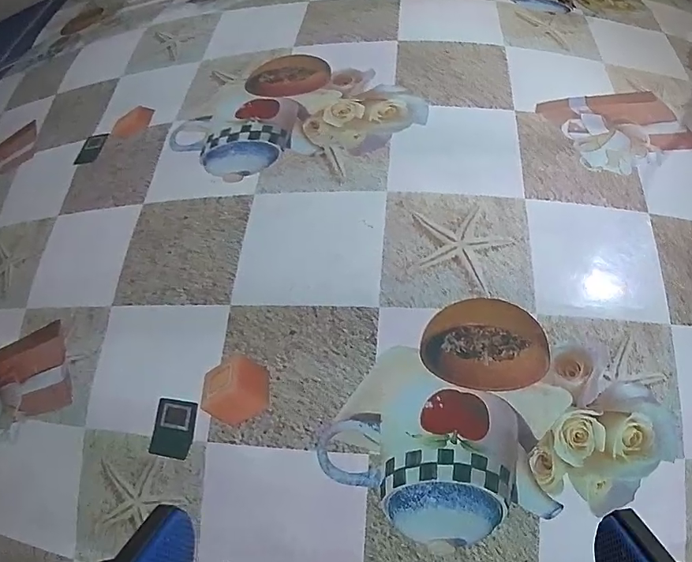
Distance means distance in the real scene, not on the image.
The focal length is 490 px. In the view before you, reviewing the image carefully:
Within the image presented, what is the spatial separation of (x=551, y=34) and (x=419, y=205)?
18.0 cm

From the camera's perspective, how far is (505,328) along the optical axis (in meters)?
0.195

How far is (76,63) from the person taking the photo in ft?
1.132

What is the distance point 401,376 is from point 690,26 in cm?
38.6

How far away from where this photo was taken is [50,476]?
0.623ft

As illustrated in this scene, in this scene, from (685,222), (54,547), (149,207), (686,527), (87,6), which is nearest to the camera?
(686,527)

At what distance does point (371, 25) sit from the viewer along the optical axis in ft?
0.984

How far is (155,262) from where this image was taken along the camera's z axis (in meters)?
0.235

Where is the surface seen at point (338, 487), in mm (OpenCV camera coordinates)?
(-4, 78, 173)

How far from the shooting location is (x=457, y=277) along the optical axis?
20.8 centimetres

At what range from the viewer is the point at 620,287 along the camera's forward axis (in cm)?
19.7

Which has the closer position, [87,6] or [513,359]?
[513,359]

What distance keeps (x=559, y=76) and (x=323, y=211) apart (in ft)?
0.561

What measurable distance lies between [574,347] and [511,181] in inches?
3.55

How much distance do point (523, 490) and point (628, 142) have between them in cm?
20.0

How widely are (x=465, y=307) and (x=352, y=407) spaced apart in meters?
0.064

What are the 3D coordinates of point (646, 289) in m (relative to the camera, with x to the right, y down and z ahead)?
(0.139, -0.001, 0.195)

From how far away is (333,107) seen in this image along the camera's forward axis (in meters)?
0.267

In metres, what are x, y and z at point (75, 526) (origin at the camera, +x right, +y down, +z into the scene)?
(-0.129, 0.106, 0.177)

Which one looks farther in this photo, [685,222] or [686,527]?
[685,222]

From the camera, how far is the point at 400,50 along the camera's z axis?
284 mm

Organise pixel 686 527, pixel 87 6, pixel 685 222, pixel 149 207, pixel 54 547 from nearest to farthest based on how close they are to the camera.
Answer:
pixel 686 527 → pixel 54 547 → pixel 685 222 → pixel 149 207 → pixel 87 6

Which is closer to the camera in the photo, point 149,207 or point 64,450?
point 64,450
